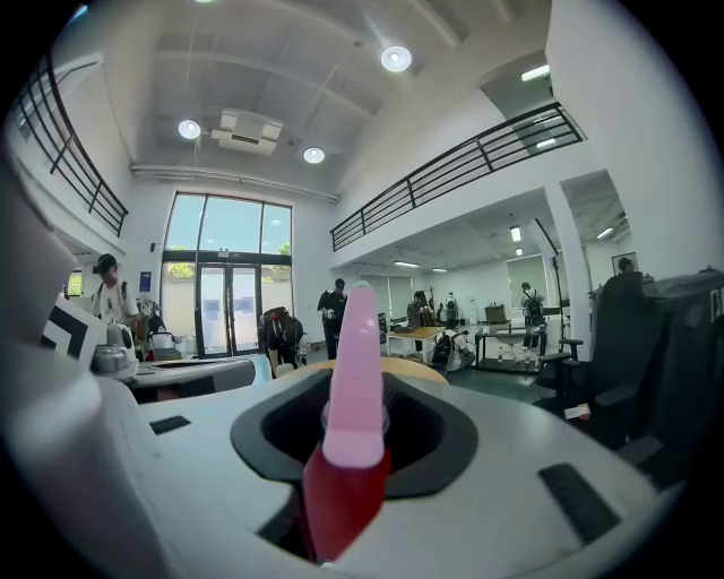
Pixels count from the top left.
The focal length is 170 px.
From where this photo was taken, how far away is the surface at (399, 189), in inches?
~107.5 in
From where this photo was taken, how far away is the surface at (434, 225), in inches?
~84.7 in
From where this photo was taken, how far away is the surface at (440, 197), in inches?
~79.5 in
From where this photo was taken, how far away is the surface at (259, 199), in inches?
~140.9 in
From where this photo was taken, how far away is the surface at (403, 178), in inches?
~101.4 in
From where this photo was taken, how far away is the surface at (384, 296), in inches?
~211.6 in
